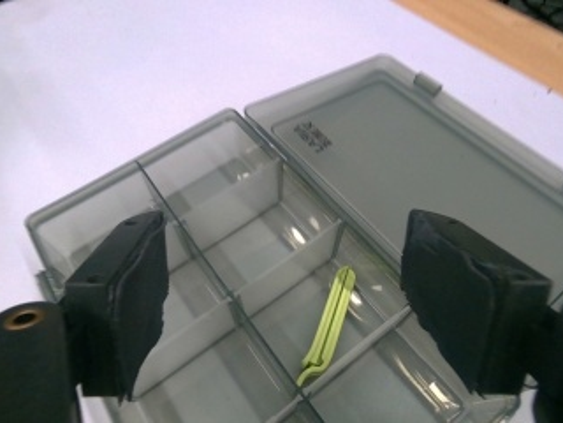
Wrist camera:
the point at <533, 175> z-depth	24 cm
the point at <212, 104> depth estimate	29 cm
the point at <489, 372> z distance from camera	7 cm
the point at <377, 113> compared to the point at <34, 242>, nearer	the point at <34, 242>
the point at <365, 118> depth from viewpoint	27 cm
straight-line distance the point at <489, 372> to the point at <377, 113>	22 cm
the point at <219, 318> z distance from camera	17 cm
Distance (the point at <219, 318>, the point at <365, 118>)	17 cm
